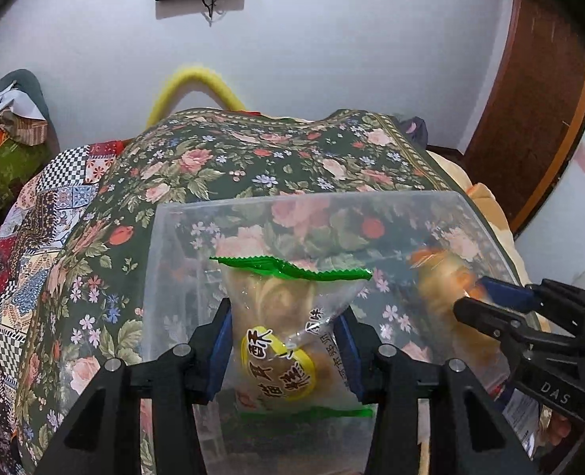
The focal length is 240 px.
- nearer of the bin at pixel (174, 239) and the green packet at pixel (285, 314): the green packet
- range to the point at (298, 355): 99mm
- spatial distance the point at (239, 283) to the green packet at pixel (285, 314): 26mm
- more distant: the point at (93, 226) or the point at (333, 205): the point at (93, 226)
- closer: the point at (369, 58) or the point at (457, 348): the point at (457, 348)
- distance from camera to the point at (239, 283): 111mm
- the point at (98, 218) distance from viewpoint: 245mm
